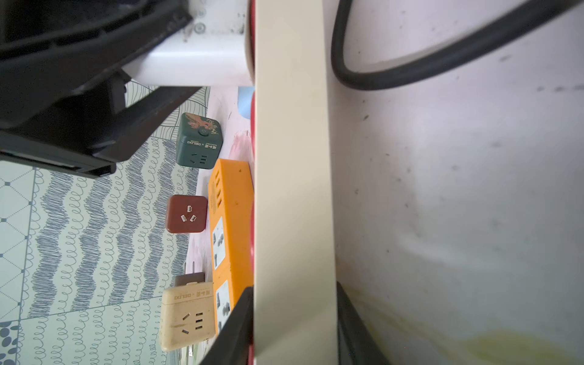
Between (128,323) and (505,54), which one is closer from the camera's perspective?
(505,54)

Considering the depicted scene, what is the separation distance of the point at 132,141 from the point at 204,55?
7.4cm

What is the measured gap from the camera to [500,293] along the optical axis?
0.060 meters

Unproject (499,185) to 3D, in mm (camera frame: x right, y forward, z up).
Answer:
(63, 61, -2)

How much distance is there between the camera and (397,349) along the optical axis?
8.1cm

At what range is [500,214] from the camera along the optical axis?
0.061 meters

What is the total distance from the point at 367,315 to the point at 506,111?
88 mm

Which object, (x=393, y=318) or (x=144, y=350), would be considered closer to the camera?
(x=393, y=318)

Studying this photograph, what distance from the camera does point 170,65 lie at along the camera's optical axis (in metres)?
0.096

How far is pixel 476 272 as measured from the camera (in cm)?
6.4

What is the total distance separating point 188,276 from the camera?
0.310 metres

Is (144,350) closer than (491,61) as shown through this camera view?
No

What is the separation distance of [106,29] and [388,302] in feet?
0.509

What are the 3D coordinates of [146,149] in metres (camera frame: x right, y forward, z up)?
(-0.309, 0.445, 0.059)

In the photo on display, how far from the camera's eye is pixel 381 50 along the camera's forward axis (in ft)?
0.315

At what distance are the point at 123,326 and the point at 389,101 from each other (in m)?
0.678

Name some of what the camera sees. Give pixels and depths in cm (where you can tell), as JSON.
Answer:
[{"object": "cream power strip", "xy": [294, 189]}, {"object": "white plug", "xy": [195, 63], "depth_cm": 9.4}]

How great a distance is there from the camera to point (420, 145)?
0.080m
